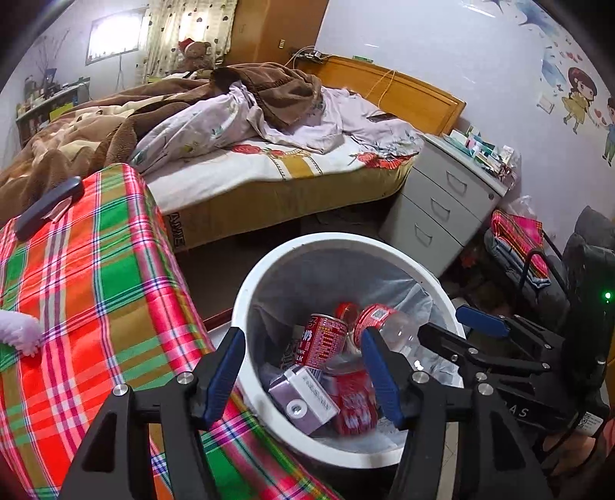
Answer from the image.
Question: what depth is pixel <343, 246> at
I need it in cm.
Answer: 26.8 cm

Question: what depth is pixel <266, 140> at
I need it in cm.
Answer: 70.4 cm

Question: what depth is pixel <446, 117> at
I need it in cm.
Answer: 87.0 cm

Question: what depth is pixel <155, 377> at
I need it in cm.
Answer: 13.4 cm

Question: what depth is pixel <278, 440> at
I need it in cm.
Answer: 13.0 cm

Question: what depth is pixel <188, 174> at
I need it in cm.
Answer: 49.0 cm

